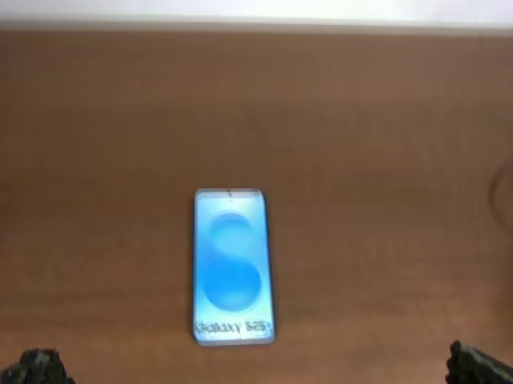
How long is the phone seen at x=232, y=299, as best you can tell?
16 cm
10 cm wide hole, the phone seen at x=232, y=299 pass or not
yes
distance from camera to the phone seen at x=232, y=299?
38 cm
